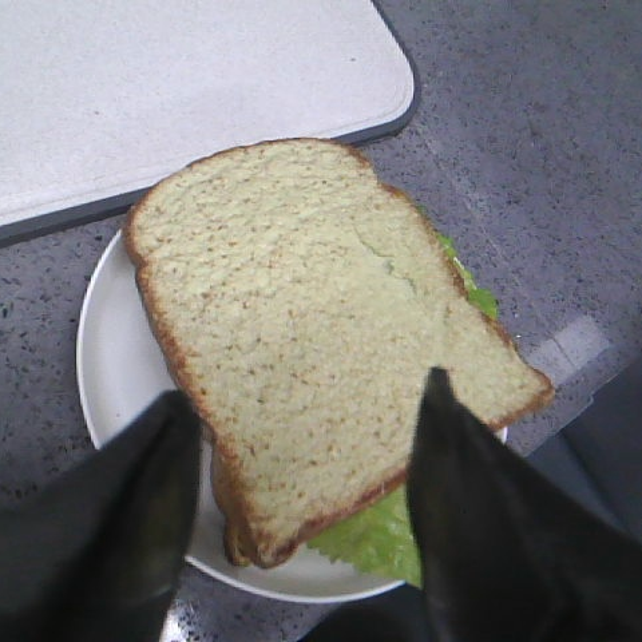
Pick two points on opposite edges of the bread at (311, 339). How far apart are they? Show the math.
Physical span: about 13.8 cm
Endpoints: (203, 159), (398, 483)
Apparent span = sqrt((398 - 203)^2 + (483 - 159)^2) = 378 px
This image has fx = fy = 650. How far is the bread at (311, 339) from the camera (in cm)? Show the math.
Distance = focal length * physical span / apparent span = 650 * 13.8 / 378 = 23.7 cm
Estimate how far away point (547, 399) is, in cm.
22.6
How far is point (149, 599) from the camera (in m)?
0.090
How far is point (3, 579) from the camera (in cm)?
6.2
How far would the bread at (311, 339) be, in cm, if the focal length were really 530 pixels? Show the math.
Distance = focal length * physical span / apparent span = 530 * 13.8 / 378 = 19.3 cm
